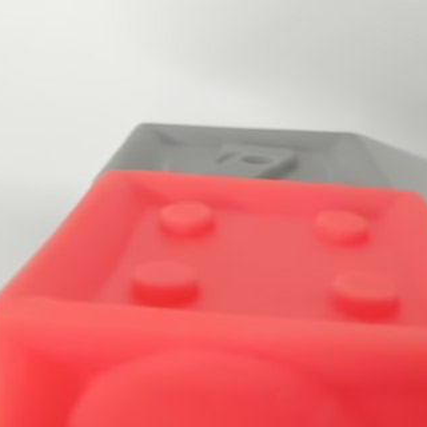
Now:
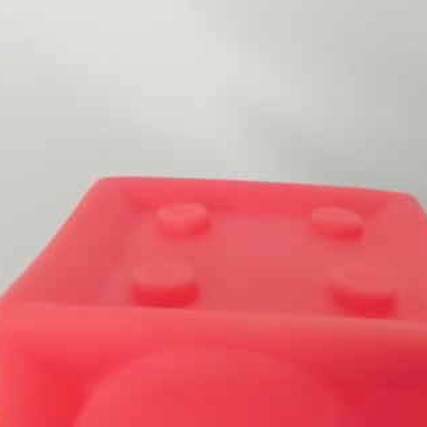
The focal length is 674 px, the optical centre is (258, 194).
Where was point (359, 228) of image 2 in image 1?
moved
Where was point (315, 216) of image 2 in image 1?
moved
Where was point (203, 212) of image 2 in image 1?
moved
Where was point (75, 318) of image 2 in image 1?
on the gripper
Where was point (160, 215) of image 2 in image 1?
moved
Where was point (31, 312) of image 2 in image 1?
on the gripper
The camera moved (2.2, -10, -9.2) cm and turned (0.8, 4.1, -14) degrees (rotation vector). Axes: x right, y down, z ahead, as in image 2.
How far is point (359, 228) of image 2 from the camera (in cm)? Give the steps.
Match in image 1: it moved, so can't triangulate
Depth by eye ≈ 9.3 cm
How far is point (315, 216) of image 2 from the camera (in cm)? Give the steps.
Match in image 1: it moved, so can't triangulate
Depth by eye ≈ 9.6 cm
